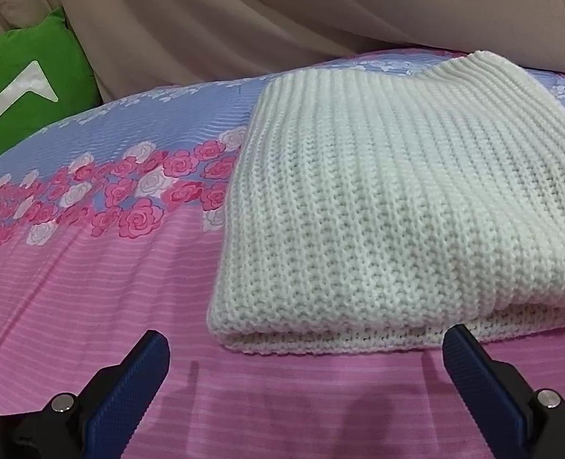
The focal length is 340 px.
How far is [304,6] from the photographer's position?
1.277 feet

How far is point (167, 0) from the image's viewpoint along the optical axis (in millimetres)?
373

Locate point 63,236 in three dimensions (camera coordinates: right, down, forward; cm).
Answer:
(-17.9, 0.5, 23.5)

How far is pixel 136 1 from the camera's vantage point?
1.226 ft

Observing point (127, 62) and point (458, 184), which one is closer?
point (458, 184)

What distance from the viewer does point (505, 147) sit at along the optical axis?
14.0 centimetres

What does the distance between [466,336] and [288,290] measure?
2.66 inches

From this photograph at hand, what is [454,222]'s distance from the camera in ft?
0.367

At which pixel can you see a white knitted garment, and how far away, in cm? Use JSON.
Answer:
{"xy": [420, 210], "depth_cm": 11.8}

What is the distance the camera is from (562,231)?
10.5cm

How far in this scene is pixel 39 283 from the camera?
0.198 m

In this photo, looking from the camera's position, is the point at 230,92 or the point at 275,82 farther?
the point at 230,92

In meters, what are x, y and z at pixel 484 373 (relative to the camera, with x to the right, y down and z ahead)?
(0.057, 0.041, 0.078)

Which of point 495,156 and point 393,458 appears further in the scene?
point 495,156

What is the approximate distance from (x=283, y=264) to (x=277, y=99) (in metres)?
0.126

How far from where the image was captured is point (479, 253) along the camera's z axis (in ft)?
0.352

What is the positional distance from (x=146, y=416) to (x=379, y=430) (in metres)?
0.100

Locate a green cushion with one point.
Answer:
(20, 100)

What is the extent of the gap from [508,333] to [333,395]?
0.083m
